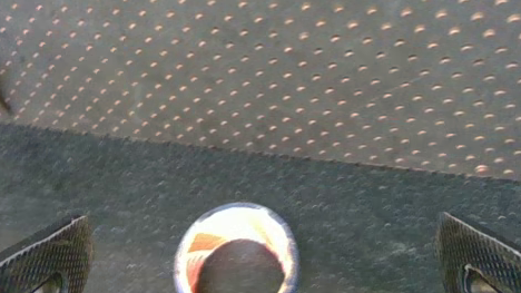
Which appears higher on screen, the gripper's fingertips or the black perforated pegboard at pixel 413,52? The black perforated pegboard at pixel 413,52.
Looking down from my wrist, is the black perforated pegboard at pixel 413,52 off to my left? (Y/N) N.
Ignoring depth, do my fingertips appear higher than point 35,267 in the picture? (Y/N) Y.
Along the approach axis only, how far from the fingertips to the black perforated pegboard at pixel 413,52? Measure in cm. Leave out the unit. 20.7
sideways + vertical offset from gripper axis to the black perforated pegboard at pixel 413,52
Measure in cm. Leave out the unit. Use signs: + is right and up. 11.6, -2.5
